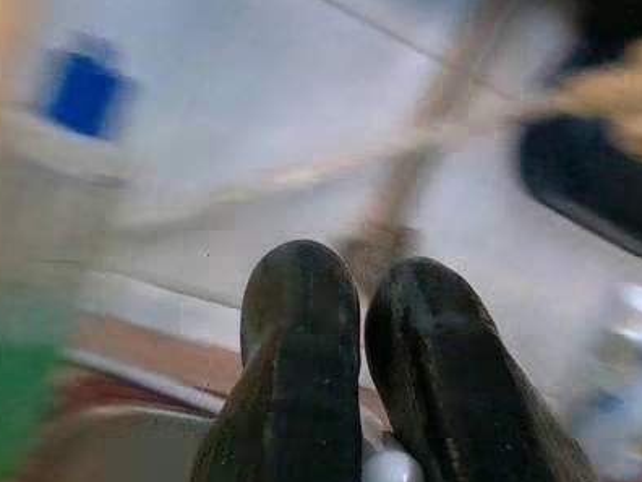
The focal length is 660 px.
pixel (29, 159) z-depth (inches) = 10
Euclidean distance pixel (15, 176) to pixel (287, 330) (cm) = 21
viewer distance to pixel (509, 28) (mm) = 492
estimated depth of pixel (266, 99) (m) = 0.46
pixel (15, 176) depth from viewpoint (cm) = 25
